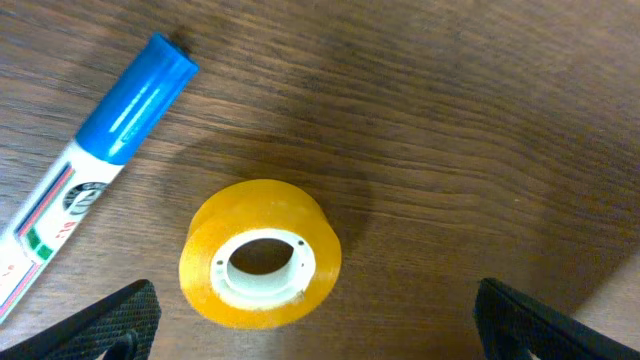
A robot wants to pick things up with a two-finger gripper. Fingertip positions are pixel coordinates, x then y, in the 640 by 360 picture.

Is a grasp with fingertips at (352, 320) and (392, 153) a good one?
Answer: No

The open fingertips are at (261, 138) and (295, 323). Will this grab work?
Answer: Yes

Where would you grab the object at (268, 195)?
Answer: [[153, 261], [357, 233]]

